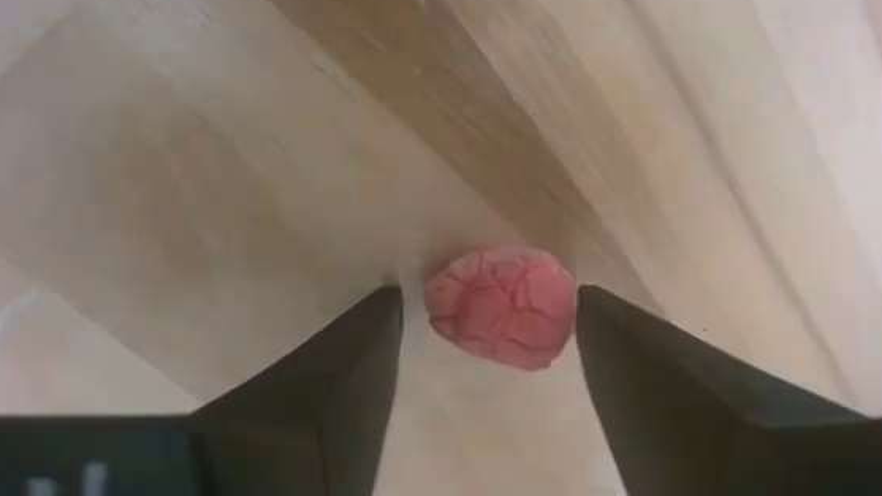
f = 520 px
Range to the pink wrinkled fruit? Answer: 9.5 centimeters
